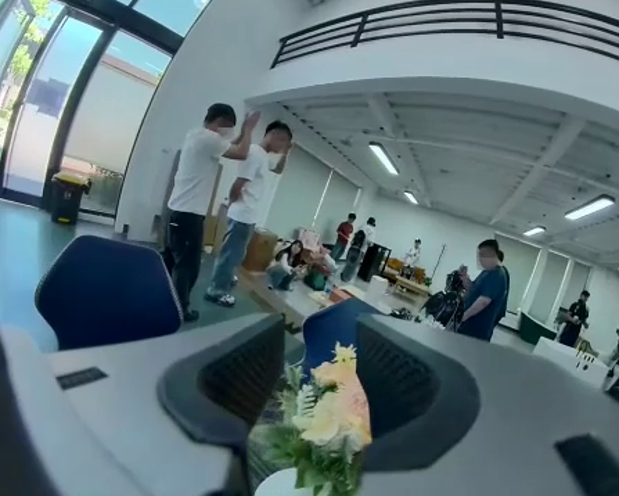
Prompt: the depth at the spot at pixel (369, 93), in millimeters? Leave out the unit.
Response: 1756

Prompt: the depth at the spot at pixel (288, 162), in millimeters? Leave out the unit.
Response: 3892

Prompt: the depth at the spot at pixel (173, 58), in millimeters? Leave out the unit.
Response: 1765

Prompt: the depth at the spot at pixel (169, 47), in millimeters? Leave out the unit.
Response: 1722

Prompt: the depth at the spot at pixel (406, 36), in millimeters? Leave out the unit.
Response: 1282

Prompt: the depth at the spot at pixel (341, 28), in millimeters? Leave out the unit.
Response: 1724

